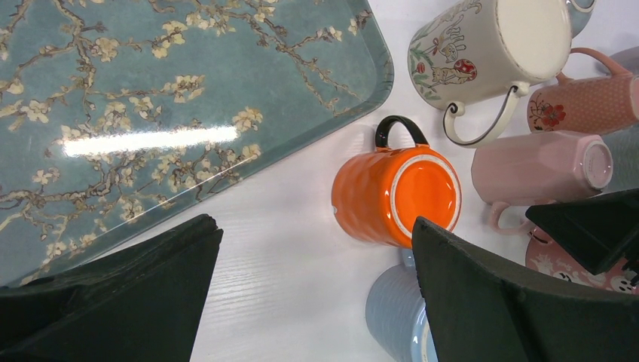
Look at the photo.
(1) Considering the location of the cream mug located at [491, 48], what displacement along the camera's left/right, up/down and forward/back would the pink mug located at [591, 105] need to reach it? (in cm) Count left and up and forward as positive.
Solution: 16.9, 2.1, -10.3
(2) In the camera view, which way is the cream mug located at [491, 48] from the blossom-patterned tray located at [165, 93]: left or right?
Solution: right
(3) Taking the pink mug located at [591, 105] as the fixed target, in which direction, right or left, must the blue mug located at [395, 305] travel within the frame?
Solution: right
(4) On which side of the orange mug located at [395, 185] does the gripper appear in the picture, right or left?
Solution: left
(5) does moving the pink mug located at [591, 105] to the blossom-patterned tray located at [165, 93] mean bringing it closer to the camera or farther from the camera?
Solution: closer
